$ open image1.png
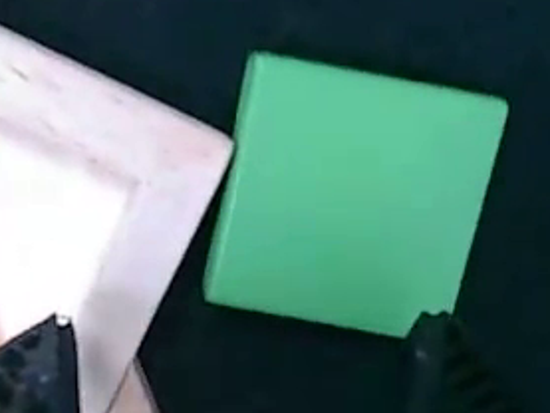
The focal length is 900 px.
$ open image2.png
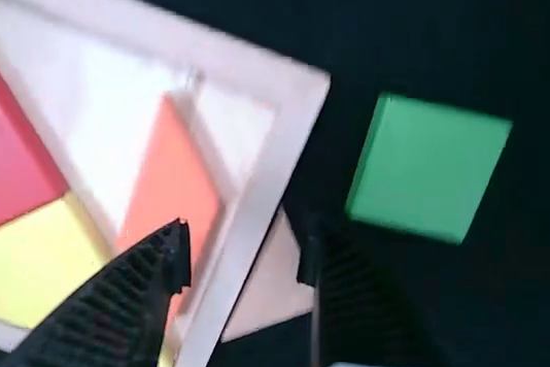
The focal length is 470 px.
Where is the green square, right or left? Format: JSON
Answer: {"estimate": "right"}
